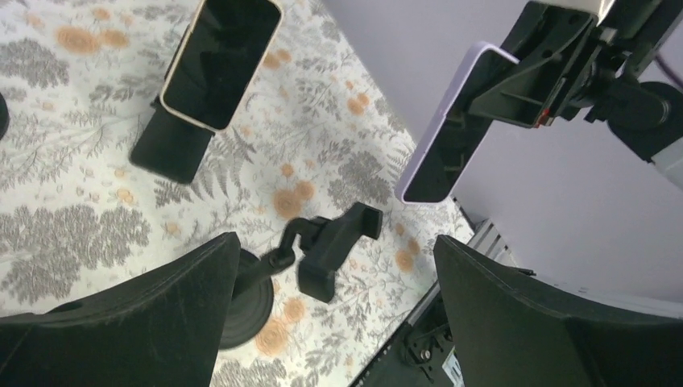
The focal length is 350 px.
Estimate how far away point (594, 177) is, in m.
0.638
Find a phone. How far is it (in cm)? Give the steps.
Location: (451, 139)
Edges: (417, 203), (500, 47)
Span in pixels = √((500 − 417)² + (203 − 47)²) = 177 px
Actual span ≈ 15.0 cm
Distance from the camera = focal length × actual span / span in pixels = 350 × 15.0 / 177 = 29.7 cm
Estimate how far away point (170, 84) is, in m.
0.350
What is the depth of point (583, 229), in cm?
68.0
